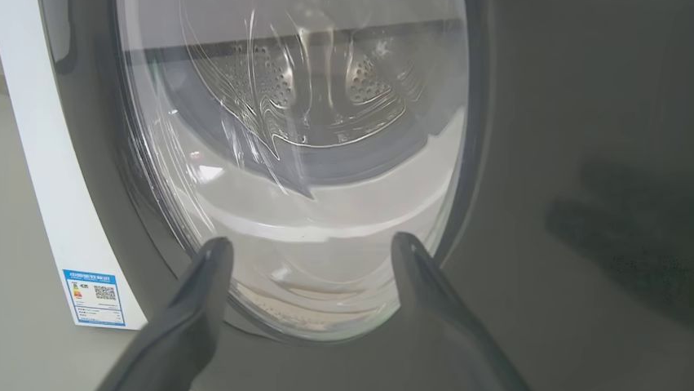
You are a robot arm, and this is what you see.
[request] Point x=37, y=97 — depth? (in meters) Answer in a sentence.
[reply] The camera is 0.35 meters from point x=37, y=97.
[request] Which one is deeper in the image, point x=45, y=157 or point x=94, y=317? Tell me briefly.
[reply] Looks like point x=94, y=317.
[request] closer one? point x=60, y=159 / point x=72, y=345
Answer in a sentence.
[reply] Point x=60, y=159 is in front.
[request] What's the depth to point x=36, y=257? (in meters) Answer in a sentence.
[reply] The depth is 0.63 meters.
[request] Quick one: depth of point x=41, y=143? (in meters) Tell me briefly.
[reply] 0.38 meters or so.
